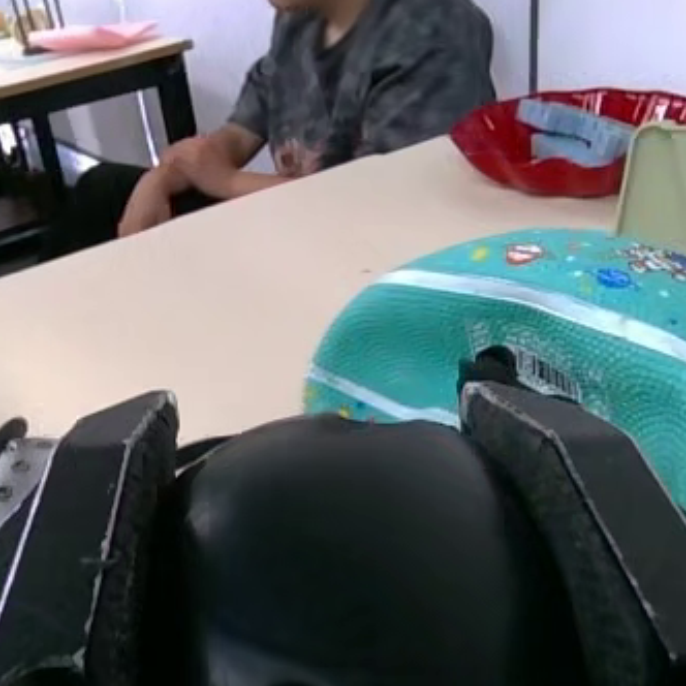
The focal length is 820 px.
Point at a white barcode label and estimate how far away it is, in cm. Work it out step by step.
Pixel: (538, 370)
Edge pixels: (517, 362), (581, 395)
Span in the image = √((581 - 517)² + (395 - 362)²) = 72 px
True span ≈ 2.2 cm
Depth = focal length × true span / span in the image = 820 × 2.2 / 72 = 25.1 cm
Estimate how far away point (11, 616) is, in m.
0.061
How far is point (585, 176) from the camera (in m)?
0.672
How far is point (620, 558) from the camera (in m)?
0.062
